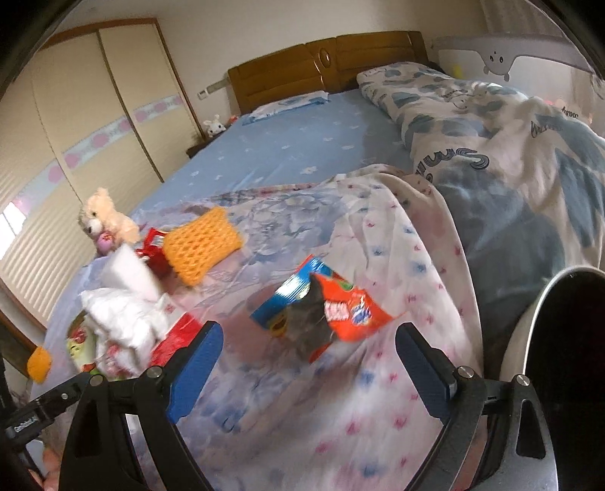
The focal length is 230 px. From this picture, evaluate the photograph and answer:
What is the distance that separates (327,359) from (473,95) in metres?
0.94

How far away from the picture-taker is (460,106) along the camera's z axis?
1.590ft

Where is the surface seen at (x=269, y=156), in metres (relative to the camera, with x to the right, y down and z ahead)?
(-0.131, -0.346, 0.729)

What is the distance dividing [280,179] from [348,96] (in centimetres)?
130.2

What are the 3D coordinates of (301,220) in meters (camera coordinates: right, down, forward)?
(-0.007, -0.042, 0.251)

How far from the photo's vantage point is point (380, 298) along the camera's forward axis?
0.16 meters

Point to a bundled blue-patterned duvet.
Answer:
(511, 159)

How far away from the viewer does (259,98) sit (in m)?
1.73

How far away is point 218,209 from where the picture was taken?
0.23 meters

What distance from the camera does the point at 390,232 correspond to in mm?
199

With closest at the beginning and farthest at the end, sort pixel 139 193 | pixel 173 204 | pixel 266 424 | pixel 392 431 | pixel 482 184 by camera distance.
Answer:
pixel 392 431 → pixel 266 424 → pixel 482 184 → pixel 173 204 → pixel 139 193

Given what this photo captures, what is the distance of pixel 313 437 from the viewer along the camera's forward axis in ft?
0.34

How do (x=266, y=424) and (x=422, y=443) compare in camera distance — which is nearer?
(x=422, y=443)

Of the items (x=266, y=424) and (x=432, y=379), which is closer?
(x=432, y=379)

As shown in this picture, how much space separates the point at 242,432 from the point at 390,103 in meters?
0.99

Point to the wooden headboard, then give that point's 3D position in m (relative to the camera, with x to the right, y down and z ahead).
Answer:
(325, 64), at (0.151, -1.632, 1.445)

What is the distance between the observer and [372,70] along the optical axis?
52.08 inches

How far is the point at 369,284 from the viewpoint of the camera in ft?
0.55

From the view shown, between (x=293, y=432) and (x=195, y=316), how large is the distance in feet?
0.46
